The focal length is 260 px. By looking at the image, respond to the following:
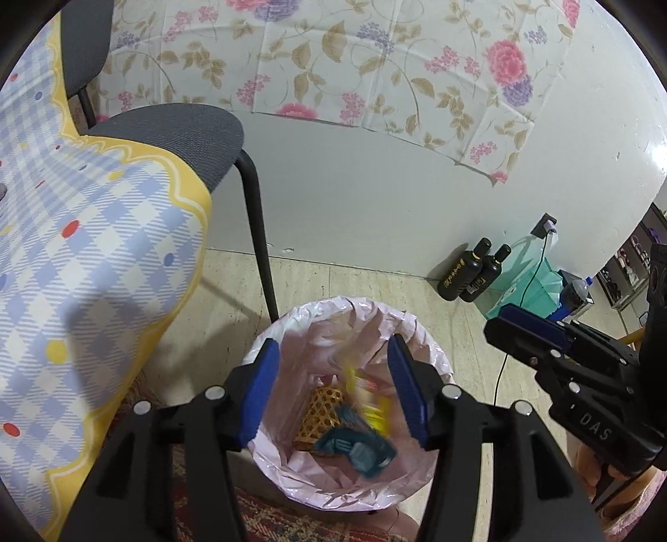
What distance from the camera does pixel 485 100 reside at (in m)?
0.36

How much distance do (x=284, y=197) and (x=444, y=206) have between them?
0.40 meters

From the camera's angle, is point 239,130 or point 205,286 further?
point 205,286

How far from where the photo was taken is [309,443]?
375 millimetres

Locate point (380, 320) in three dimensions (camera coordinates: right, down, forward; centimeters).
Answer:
(6.6, 5.4, 35.0)

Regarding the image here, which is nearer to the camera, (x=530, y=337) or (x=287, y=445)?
(x=530, y=337)

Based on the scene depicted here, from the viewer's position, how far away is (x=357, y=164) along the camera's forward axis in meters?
0.51

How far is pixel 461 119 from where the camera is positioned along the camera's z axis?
16.12 inches

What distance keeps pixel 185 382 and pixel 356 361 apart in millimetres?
383

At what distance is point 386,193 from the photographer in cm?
57.1

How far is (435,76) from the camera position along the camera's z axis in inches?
13.54

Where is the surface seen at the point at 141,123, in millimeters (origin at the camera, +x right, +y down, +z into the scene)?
(-223, -184, 192)

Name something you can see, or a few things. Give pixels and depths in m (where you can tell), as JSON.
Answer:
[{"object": "pink-lined bin", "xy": [292, 471], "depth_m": 0.218}, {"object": "teal wrapper", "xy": [354, 450]}]

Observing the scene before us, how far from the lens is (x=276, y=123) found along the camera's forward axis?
1.413 feet

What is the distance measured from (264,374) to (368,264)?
0.69 m

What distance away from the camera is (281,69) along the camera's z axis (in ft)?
1.12

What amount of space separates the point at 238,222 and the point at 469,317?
0.77 metres

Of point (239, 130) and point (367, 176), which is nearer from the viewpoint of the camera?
point (239, 130)
